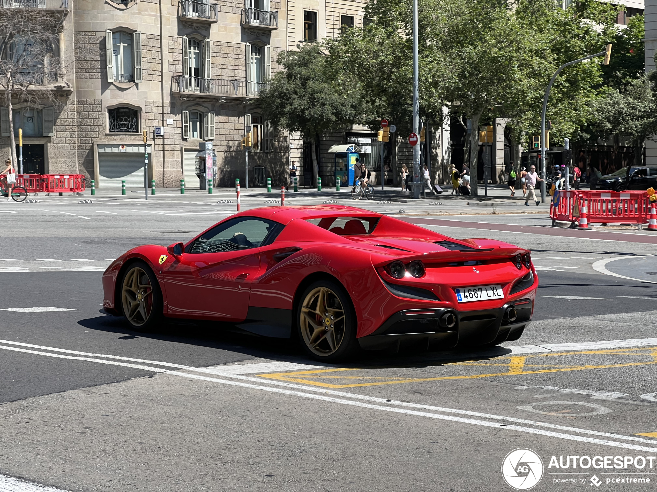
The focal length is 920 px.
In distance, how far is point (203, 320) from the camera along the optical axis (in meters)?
8.01

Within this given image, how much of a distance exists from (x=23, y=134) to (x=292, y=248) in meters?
49.2

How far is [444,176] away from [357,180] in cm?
2526

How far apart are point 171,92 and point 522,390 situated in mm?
50976

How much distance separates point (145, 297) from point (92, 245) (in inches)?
423

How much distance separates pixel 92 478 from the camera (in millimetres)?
4297

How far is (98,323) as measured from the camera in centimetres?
912

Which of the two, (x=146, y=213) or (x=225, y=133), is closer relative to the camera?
(x=146, y=213)

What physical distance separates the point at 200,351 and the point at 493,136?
57.3 metres

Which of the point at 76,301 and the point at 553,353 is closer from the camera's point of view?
the point at 553,353

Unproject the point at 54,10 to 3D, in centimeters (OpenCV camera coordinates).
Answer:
(-1540, -1325, 5147)

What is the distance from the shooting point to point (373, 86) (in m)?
46.0

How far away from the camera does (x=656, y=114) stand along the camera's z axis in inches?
2347

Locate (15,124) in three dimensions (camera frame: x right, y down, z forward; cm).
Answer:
(-1796, -700, 5269)

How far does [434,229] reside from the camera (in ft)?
81.4

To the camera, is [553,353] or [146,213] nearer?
[553,353]

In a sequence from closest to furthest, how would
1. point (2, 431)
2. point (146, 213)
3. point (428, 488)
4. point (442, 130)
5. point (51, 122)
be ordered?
point (428, 488) < point (2, 431) < point (146, 213) < point (51, 122) < point (442, 130)

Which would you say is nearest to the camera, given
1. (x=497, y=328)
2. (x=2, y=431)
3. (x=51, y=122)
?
(x=2, y=431)

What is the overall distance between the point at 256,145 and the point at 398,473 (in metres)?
55.0

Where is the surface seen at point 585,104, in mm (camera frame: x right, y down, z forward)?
(15299, -8454, 54594)

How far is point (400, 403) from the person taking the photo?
19.0 ft

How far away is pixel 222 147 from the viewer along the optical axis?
57719 mm

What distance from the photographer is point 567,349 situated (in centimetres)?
784
